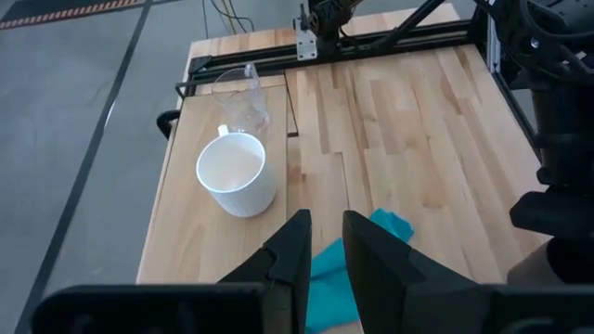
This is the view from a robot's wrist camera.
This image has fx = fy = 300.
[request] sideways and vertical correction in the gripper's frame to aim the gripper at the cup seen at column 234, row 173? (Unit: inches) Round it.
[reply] 4 in to the left / 4 in down.
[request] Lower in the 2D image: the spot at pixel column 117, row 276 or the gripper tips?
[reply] The spot at pixel column 117, row 276.
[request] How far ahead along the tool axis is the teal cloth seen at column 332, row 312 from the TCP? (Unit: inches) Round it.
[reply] 10 in.
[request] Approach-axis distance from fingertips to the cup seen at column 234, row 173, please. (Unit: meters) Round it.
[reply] 0.31 m.
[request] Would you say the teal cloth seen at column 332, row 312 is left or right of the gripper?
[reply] Right.
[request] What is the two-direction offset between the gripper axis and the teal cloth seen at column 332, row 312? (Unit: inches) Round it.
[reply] 2 in to the right / 12 in down.
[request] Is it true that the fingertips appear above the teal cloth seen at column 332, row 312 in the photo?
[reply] Yes.
